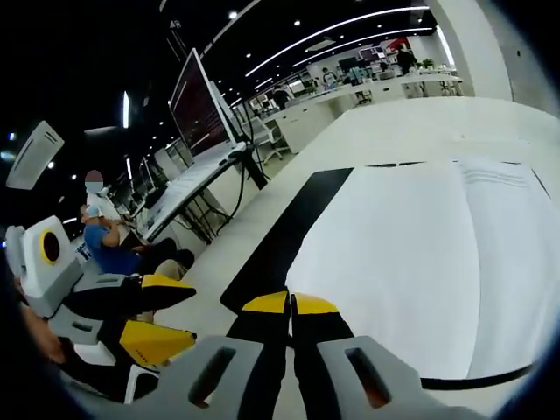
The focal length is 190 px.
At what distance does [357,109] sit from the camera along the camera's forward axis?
77.3 centimetres

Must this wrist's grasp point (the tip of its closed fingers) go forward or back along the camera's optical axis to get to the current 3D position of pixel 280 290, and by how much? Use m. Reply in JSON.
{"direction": "forward", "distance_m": 0.077}

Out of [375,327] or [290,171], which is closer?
[375,327]

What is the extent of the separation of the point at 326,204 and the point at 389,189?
0.10 meters

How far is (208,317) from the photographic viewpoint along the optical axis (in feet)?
0.69

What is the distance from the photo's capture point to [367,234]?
203mm

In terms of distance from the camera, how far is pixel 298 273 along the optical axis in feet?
0.68

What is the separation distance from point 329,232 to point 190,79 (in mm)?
416

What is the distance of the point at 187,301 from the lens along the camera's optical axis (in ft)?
0.84

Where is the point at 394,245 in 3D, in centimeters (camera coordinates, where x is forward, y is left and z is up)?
(17.1, -11.3, -3.3)

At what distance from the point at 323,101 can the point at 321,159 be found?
2.27 m

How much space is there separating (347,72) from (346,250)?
5.80 m

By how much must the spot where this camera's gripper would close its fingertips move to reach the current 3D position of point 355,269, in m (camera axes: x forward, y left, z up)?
(0.049, -0.066, 0.005)

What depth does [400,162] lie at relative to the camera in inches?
11.15

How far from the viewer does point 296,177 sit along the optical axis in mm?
432

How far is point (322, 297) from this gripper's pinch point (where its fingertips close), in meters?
0.06

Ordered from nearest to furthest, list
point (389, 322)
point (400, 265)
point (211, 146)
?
point (389, 322)
point (400, 265)
point (211, 146)

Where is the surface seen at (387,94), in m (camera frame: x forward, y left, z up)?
(1.550, -1.133, 1.354)

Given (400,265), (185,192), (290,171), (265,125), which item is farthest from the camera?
(265,125)

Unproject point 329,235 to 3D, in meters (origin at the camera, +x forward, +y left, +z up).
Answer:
(0.233, -0.054, -0.028)

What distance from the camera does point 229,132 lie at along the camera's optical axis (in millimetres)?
312

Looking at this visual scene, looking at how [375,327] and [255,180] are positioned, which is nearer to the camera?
[375,327]

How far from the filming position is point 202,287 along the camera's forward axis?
0.27 meters

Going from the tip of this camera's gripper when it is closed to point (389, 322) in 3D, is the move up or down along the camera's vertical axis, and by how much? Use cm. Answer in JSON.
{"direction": "down", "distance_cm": 2.6}

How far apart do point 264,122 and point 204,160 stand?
9.335 feet

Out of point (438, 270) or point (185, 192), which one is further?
point (185, 192)

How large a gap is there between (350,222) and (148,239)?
32.2 cm
